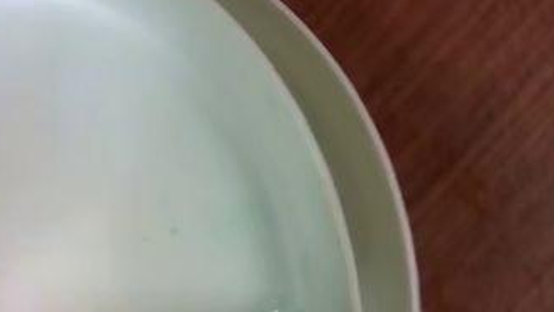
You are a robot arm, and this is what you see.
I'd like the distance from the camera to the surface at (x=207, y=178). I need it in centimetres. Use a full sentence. The camera is separated from the surface at (x=207, y=178) by 12 centimetres.
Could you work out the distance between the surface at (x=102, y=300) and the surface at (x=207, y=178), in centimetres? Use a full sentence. Measured in 3D, the distance from the surface at (x=102, y=300) to the surface at (x=207, y=178) is 4 centimetres.
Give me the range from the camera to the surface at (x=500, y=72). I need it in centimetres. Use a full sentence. Looking through the camera, the surface at (x=500, y=72) is about 13 centimetres away.
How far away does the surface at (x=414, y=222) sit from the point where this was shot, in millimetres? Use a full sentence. Seen from the camera, the surface at (x=414, y=222) lies at a depth of 131 millimetres.
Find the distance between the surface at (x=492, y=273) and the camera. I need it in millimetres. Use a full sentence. The surface at (x=492, y=273) has a depth from the camera of 126 millimetres.
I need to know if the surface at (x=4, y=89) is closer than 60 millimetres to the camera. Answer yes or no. no
